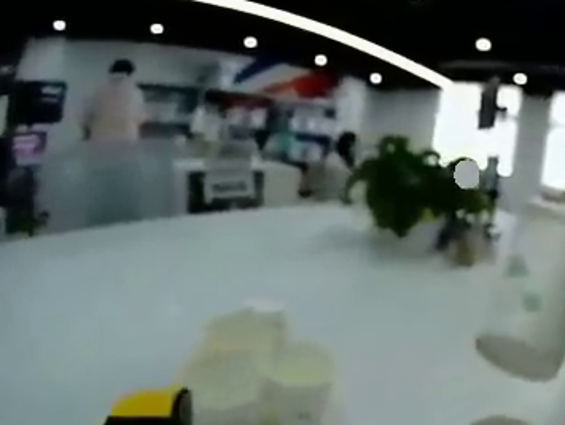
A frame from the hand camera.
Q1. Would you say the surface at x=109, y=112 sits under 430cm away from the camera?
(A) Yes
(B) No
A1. (A)

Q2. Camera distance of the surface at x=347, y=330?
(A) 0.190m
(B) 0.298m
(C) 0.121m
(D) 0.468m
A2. (D)

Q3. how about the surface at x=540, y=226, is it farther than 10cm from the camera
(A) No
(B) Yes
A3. (B)

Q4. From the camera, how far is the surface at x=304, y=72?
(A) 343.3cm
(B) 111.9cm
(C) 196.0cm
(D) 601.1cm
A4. (D)

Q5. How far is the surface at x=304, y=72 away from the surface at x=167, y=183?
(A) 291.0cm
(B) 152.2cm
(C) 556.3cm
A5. (C)

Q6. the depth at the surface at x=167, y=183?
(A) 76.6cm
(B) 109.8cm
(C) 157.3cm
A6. (B)

